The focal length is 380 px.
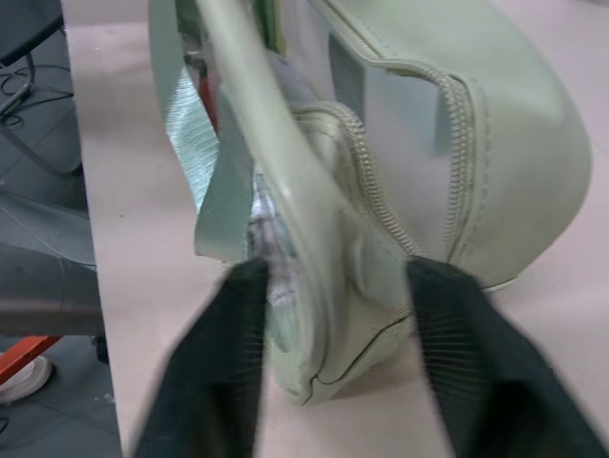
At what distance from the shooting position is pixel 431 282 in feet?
0.263

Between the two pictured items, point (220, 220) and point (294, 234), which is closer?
point (294, 234)

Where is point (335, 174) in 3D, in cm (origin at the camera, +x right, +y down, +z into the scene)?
(0.7, -1.3, 9.2)

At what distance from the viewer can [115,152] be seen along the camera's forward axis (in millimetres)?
273

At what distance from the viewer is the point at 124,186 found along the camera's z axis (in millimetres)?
257

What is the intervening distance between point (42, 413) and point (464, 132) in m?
1.147

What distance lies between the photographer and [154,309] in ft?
0.692

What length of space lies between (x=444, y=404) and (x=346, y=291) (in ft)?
0.118

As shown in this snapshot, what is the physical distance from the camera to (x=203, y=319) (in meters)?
0.070

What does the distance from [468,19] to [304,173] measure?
0.081m

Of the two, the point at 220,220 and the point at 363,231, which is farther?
the point at 220,220

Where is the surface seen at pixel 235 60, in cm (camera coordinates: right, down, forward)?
(-1.7, -4.1, 9.1)

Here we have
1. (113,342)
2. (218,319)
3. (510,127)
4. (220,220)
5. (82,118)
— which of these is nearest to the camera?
(218,319)

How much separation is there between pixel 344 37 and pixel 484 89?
0.159ft

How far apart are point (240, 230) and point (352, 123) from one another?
6.0 cm

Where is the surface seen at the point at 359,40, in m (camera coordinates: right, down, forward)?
(0.017, -0.060, 0.119)

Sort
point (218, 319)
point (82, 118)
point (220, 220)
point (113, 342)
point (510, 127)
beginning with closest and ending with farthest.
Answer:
point (218, 319) → point (510, 127) → point (220, 220) → point (113, 342) → point (82, 118)

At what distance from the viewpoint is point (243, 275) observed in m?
0.080

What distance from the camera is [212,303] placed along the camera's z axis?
7.4 centimetres

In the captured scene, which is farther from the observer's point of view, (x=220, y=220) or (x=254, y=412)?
(x=220, y=220)

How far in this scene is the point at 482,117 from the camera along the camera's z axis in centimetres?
9.2

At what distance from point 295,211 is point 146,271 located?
0.560 ft

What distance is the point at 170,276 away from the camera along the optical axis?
0.222 meters
